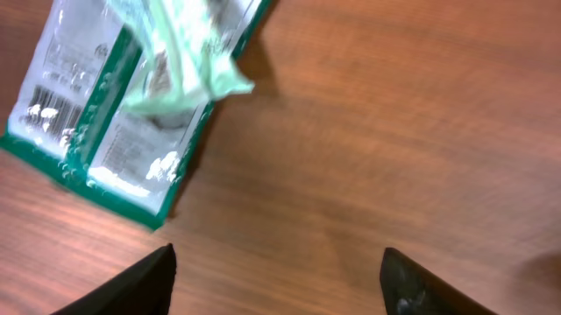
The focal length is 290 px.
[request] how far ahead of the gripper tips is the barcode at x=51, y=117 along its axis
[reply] 12.5 cm.
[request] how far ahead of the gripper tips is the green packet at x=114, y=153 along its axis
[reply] 11.5 cm.
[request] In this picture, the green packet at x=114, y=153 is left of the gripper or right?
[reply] Left.
